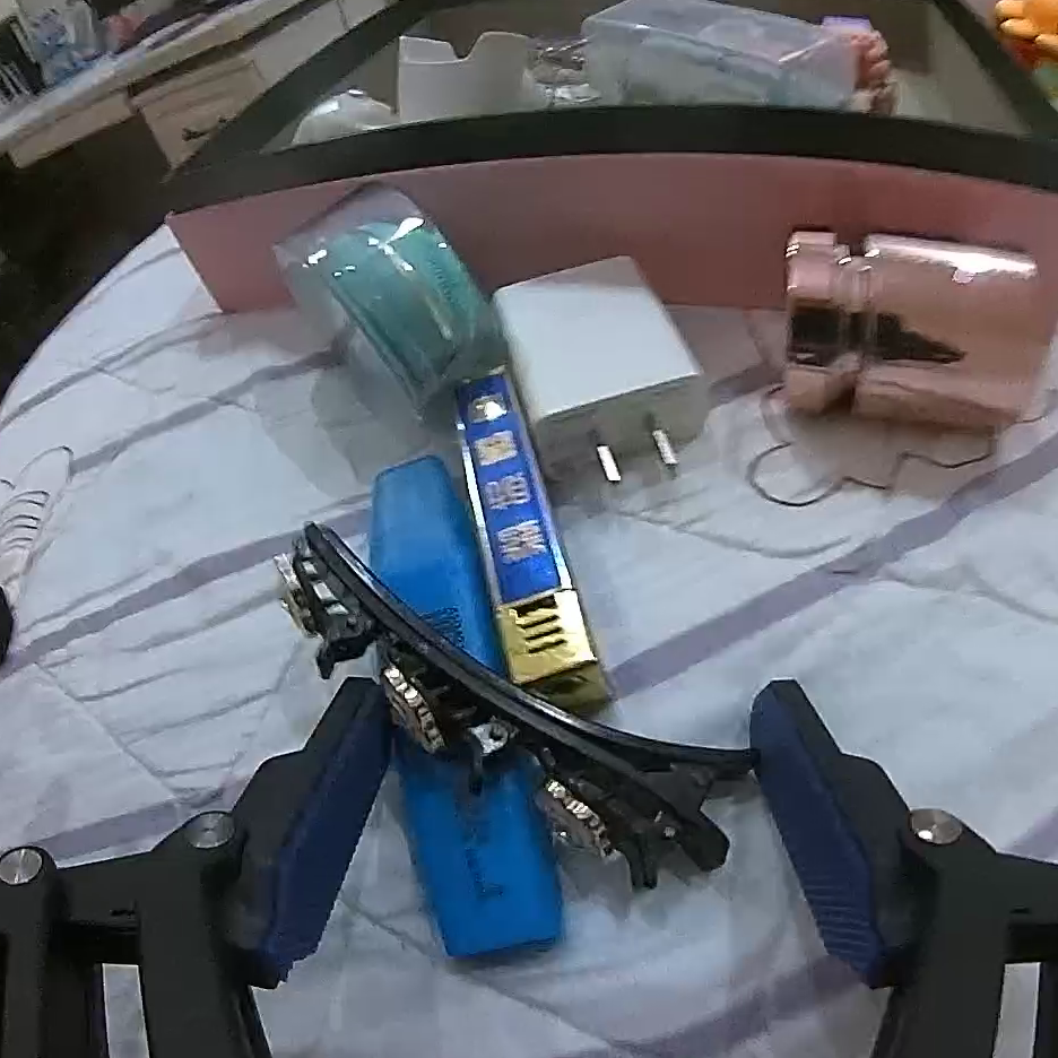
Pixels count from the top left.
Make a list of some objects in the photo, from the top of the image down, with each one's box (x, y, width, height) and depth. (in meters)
1. white cabinet: [131, 2, 213, 165]; 0.890 m
2. teal tape roll: [302, 190, 201, 221]; 0.148 m
3. white power adapter: [494, 257, 215, 226]; 0.149 m
4. blue and gold box: [456, 371, 154, 340]; 0.114 m
5. blue plastic utility knife: [371, 457, 192, 500]; 0.102 m

